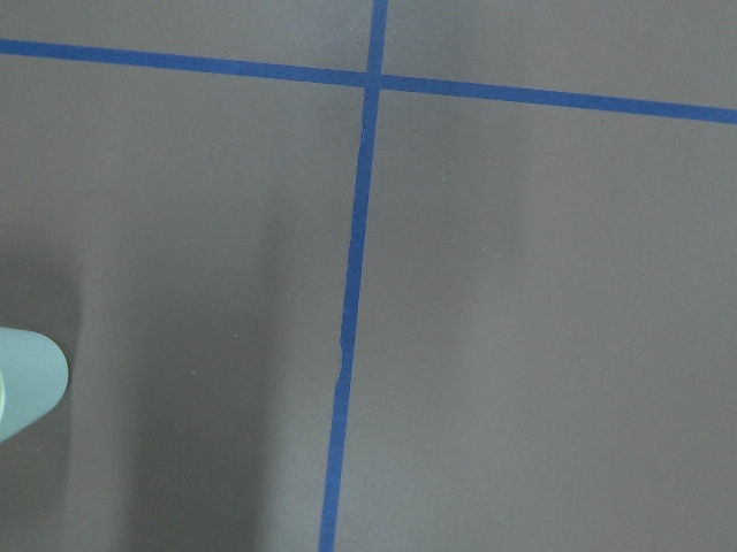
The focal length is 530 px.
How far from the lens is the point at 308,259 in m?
0.36

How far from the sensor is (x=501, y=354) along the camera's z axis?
1.180 feet

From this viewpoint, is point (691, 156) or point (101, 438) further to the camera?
point (691, 156)

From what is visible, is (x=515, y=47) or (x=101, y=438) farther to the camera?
(x=515, y=47)

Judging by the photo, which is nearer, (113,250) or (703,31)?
(113,250)

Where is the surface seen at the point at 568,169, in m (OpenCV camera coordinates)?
(0.138, -0.072, 0.367)

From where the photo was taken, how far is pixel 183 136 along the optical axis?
14.05 inches

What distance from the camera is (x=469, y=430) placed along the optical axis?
14.05 inches

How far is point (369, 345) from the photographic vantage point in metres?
0.36

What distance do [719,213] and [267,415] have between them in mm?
340

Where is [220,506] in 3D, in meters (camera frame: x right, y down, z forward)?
(-0.097, 0.153, 0.348)

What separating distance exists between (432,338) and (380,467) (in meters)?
0.09

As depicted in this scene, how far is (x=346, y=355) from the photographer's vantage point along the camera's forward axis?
355 millimetres

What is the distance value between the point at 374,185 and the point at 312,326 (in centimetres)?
10.4

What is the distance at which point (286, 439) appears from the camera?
352 millimetres

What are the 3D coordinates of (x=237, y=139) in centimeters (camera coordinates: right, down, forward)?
(-8.8, -9.1, 35.8)

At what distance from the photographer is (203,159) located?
1.171 feet

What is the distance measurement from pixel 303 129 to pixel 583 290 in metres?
0.22

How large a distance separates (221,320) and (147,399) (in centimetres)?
7.0

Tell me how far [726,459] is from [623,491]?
0.248 ft

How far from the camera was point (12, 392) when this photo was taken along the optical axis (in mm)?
267
